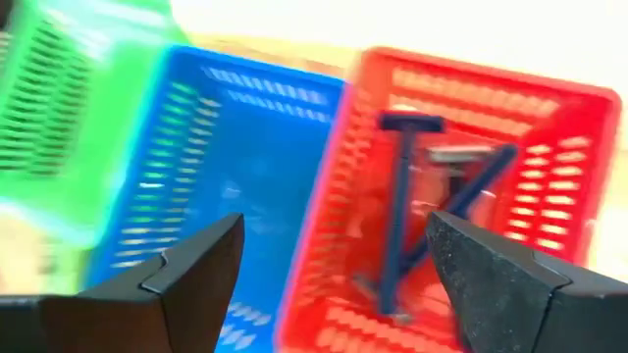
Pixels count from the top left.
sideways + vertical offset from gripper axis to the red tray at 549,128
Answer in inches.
right: 4.4 in, up: 0.8 in
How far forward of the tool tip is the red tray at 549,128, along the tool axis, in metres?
0.067 m
